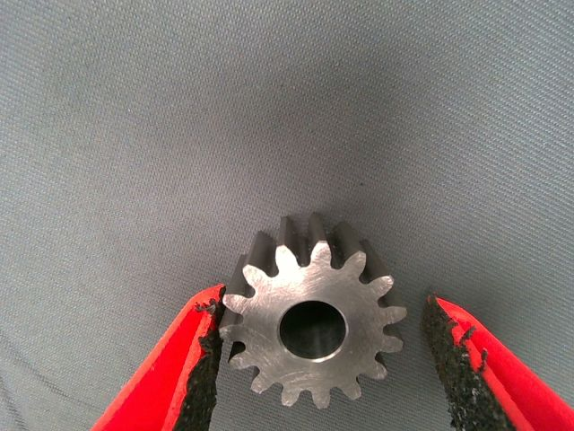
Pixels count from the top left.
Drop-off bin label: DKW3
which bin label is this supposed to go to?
DKW3
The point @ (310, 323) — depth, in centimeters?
8.7
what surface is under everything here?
grey woven fabric
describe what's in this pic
A metal spur gear with a round center hole sits on grey fabric between two red and black gripper fingers.
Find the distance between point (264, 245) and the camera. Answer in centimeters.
8.8
